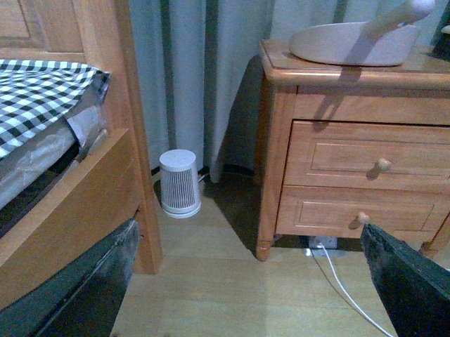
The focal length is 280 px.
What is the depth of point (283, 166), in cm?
57.0
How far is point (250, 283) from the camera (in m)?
0.684
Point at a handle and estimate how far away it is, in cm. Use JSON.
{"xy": [383, 22], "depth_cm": 41.4}
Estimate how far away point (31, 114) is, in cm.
29.8
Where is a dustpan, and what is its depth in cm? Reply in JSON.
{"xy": [378, 42], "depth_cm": 45.0}
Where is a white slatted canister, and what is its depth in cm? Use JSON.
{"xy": [180, 192], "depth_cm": 84.2}
